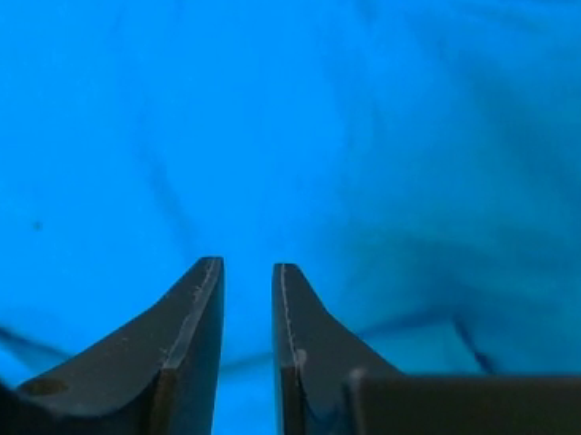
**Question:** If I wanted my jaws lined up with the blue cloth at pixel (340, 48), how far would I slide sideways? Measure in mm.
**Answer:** That's 30 mm right.

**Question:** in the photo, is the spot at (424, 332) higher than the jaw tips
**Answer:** No.

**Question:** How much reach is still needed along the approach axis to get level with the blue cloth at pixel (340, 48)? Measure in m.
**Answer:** 0.100 m in the pointing direction.

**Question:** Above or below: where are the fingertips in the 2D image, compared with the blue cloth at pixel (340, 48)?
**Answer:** In the 2D image, the fingertips are below the blue cloth at pixel (340, 48).

